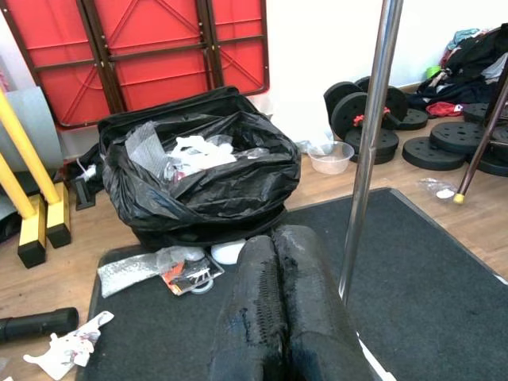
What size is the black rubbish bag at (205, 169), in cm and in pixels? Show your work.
Actual span: about 49.2 cm
Edge pixels: (110, 194), (296, 147)
Span in pixels = sqrt((296 - 110)^2 + (194 - 147)^2) = 192 px
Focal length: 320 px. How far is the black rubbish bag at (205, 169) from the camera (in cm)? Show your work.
Depth = focal length * actual span / span in pixels = 320 * 49.2 / 192 = 82.0 cm
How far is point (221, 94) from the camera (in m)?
1.057
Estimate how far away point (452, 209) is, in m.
0.972
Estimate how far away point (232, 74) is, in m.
1.306
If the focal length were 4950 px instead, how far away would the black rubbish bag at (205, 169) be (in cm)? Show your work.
Depth = focal length * actual span / span in pixels = 4950 * 49.2 / 192 = 1268.4 cm
